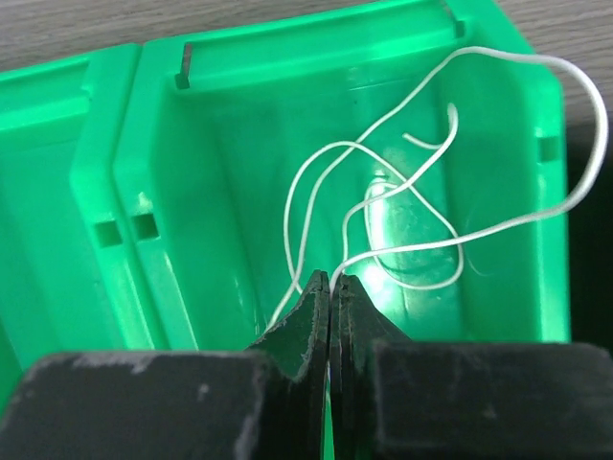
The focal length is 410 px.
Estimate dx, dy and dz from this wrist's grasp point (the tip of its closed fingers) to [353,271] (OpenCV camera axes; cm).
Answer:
(1.2, 0.1, 4.7)

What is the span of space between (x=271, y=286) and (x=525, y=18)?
16.4cm

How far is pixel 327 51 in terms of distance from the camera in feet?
0.444

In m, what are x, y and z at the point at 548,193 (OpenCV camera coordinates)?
(0.067, -0.010, 0.109)

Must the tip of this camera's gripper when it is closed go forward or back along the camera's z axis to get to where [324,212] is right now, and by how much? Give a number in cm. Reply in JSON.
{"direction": "forward", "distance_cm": 4.1}

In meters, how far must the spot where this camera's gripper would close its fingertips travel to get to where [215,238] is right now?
0.048

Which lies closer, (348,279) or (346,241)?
(348,279)

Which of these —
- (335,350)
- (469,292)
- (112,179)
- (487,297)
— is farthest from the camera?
(469,292)

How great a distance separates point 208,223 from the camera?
0.152m

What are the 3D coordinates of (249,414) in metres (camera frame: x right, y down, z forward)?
(-0.004, 0.014, 0.031)

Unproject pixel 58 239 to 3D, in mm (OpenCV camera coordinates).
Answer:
(-113, 4, 200)

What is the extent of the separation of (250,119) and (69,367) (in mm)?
157

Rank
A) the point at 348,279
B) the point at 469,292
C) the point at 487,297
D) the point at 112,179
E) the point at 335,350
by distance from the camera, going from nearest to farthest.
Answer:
the point at 335,350 → the point at 112,179 → the point at 348,279 → the point at 487,297 → the point at 469,292

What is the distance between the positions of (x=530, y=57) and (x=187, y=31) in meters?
0.135

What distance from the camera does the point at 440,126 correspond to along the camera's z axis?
0.176m

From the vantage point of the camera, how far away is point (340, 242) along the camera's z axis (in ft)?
0.635

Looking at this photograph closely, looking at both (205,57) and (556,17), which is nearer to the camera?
(205,57)

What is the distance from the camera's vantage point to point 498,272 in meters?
0.144

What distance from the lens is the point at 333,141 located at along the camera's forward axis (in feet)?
0.597

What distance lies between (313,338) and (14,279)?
181mm

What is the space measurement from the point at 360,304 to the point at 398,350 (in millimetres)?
76

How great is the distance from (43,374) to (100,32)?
18.3 centimetres

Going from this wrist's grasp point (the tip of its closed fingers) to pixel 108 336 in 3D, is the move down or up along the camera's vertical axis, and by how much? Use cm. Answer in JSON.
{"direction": "down", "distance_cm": 3.4}

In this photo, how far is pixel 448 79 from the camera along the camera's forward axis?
156 millimetres

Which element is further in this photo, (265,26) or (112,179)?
(265,26)

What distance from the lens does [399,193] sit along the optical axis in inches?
7.31

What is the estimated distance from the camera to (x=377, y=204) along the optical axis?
0.188 meters
